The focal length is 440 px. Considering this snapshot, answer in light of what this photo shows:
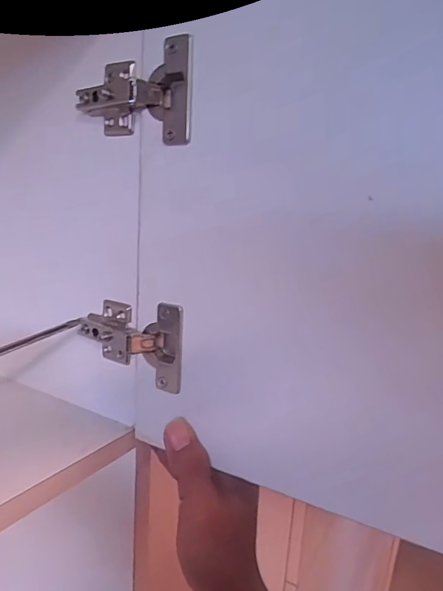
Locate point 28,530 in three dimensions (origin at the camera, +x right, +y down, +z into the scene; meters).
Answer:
(-0.235, 0.287, 0.532)

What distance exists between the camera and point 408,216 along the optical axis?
13.16 inches

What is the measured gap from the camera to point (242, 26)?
1.597ft

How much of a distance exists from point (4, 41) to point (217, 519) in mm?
587

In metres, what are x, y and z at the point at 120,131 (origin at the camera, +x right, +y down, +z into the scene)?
(-0.074, -0.120, 0.319)

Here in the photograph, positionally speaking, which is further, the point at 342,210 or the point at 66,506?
the point at 66,506

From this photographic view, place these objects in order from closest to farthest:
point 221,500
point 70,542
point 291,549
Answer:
point 221,500 < point 70,542 < point 291,549

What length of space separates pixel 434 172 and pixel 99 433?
320 millimetres

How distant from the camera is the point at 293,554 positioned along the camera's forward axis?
0.622 m

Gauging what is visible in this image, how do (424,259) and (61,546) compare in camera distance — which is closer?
(424,259)

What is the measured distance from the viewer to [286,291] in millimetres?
468

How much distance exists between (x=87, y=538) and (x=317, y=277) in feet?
1.359

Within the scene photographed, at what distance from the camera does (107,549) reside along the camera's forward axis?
51.8 cm

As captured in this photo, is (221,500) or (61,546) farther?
(61,546)

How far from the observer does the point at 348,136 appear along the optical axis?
16.16 inches

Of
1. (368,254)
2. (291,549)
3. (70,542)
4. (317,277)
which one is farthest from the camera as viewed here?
(291,549)

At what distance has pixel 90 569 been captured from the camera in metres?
0.513

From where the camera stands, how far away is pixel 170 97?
30.0 cm

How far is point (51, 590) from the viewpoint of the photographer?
1.673 ft

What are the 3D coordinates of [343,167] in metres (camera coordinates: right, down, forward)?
(0.115, -0.120, 0.410)

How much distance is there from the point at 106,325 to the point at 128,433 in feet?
0.286

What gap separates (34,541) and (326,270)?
1.546ft

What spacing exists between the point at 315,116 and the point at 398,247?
0.582ft
